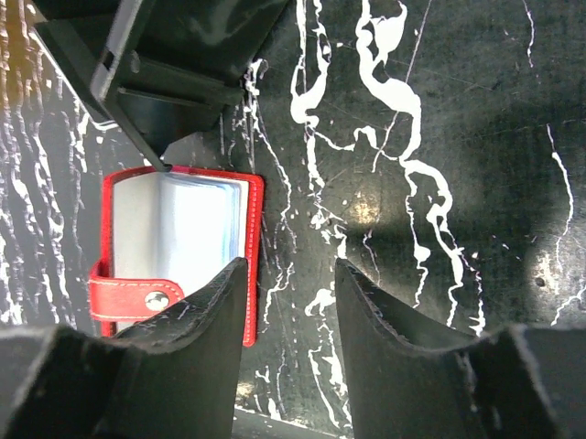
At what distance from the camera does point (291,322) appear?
About 8.0 inches from the camera.
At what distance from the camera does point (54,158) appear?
About 12.7 inches from the camera.
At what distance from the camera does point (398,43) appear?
About 6.1 inches from the camera.
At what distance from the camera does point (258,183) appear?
About 7.8 inches from the camera.
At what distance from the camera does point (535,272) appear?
About 5.4 inches from the camera.
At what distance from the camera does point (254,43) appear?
About 7.2 inches from the camera.
